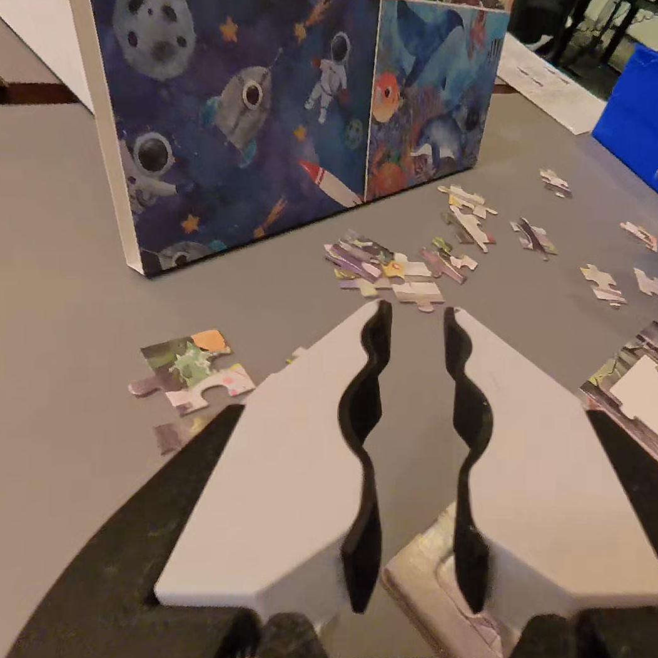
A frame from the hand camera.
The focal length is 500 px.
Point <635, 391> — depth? It's roughly 0.279 meters from the lens.
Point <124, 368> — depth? It's roughly 0.208 meters from the lens.
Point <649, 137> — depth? It's roughly 0.535 meters from the lens.
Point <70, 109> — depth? It's roughly 0.314 meters from the lens.
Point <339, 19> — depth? It's roughly 0.257 meters from the lens.
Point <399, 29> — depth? It's roughly 0.289 meters from the lens.
